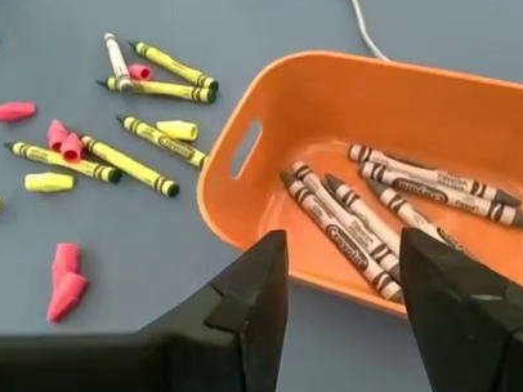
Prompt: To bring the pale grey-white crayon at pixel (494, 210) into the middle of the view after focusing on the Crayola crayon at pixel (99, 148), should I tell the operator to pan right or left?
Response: Right.

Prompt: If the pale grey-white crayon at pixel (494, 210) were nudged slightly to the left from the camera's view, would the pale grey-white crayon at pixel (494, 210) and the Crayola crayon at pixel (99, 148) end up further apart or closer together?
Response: Closer together.

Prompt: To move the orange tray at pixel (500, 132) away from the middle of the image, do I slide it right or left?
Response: Right.

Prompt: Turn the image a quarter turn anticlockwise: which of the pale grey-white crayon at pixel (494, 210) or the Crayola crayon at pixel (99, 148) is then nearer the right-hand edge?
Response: The pale grey-white crayon.

